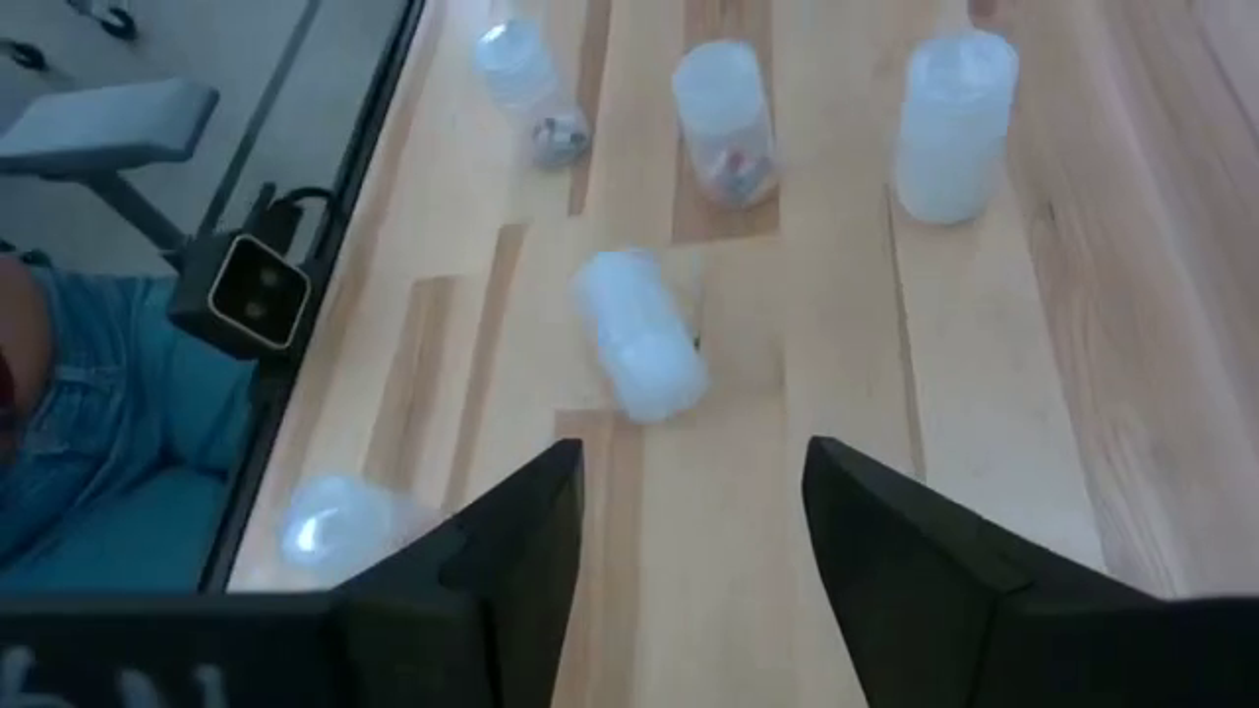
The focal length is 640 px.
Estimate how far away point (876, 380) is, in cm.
22.2
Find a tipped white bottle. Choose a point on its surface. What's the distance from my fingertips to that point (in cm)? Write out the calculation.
Where the fingertips would meet: at (699, 467), depth ~ 10.9 cm
Tipped white bottle: at (640, 362), depth ~ 22.2 cm
Ahead = object depth - fingertip depth = 22.2 - 10.9 = 11.3 cm
Right of the fingertips ~ -1.0 cm
Down from the fingertips ~ -1.7 cm
Straight-line distance = sqrt(ahead**2 + right**2 + down**2) = sqrt(11.3**2 + (-1.0)**2 + (-1.7)**2) = 11.5 cm
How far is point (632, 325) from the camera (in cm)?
22.5
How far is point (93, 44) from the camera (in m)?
2.775
